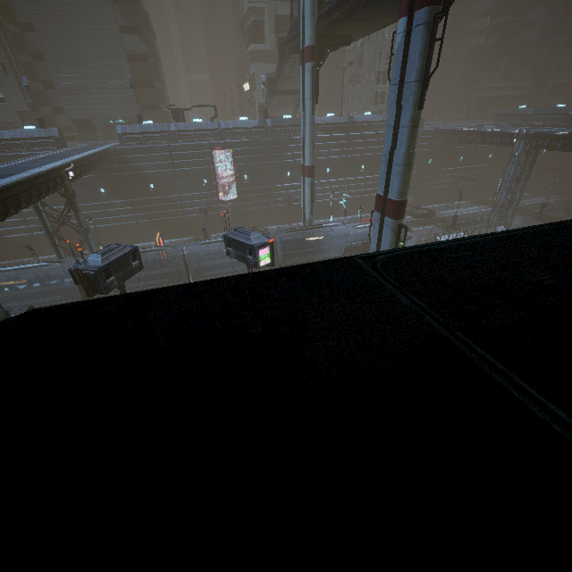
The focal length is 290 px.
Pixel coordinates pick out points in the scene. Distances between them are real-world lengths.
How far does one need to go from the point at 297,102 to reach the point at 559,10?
55250 mm

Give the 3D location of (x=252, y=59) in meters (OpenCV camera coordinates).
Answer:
(-6.11, -41.32, 52.16)

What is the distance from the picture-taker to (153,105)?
44031 mm

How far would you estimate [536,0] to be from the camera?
52.9 meters

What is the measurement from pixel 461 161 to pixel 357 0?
38613 mm

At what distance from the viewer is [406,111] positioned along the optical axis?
1404cm

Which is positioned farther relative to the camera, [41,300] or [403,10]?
[41,300]

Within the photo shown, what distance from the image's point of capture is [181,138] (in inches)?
1388

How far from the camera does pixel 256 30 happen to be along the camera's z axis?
47.5 meters

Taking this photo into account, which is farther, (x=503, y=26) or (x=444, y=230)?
(x=503, y=26)

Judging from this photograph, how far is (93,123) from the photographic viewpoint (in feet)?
134

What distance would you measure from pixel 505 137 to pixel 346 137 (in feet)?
64.2

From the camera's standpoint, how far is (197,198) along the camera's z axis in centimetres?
3859

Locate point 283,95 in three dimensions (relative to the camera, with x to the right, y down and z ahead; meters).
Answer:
(-0.30, -25.77, 38.62)

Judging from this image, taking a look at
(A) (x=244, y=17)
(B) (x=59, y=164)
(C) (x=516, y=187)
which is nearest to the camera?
(B) (x=59, y=164)

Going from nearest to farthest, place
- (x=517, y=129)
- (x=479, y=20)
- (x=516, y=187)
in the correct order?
(x=517, y=129)
(x=516, y=187)
(x=479, y=20)

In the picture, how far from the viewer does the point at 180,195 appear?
3812 cm

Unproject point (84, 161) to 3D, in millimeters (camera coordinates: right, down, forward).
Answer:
(-18234, -11280, 25875)

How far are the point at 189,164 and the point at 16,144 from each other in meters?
17.9

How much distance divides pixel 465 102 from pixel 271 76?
5016cm

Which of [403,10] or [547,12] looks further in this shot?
[547,12]

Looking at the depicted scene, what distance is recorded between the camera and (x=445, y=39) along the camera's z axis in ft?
205

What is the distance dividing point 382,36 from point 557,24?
118 feet
